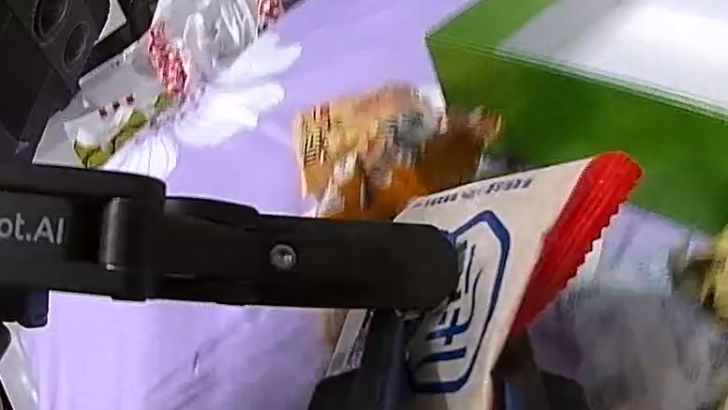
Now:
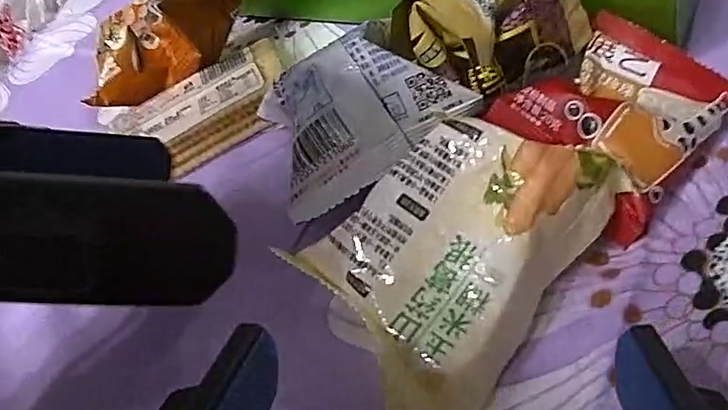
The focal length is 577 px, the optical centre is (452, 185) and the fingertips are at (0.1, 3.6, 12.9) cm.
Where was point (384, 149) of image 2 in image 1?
[672, 404]
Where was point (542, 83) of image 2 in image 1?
out of view
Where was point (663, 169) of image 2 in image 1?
out of view
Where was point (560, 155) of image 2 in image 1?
out of view
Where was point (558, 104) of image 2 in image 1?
out of view
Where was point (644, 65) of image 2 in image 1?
out of view
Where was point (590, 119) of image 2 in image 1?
out of view
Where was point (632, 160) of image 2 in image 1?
out of view
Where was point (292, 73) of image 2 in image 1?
[585, 300]
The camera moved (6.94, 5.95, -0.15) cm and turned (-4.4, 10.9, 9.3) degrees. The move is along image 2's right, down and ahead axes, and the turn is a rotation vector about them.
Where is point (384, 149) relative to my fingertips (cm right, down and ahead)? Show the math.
Match in image 1: (672, 404)
Lens distortion: too large to triangulate
Depth ≈ 18.7 cm
Right of the camera = (x − centre x) × depth / focal length = (384 − 452) × 18.7 / 577 = -2.2 cm
Down from the camera = (y − centre y) × depth / focal length = (149 − 185) × 18.7 / 577 = -1.2 cm
Offset = (right, down, depth) − fingertips = (-2.2, -1.2, 18.7) − (0.1, 3.6, 12.9) = (-2.3, -4.8, 5.8) cm
Is that point where the fingertips would close? no
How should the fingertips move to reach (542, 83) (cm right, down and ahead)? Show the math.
Match in image 1: out of view, so can't triangulate
Depth ≈ 18.1 cm
Right of the camera = (x − centre x) × depth / focal length = (542 − 452) × 18.1 / 577 = 2.8 cm
Down from the camera = (y − centre y) × depth / focal length = (83 − 185) × 18.1 / 577 = -3.2 cm
Offset = (right, down, depth) − fingertips = (2.8, -3.2, 18.1) − (0.1, 3.6, 12.9) = (2.7, -6.8, 5.2) cm
Is that point where the fingertips would close? no
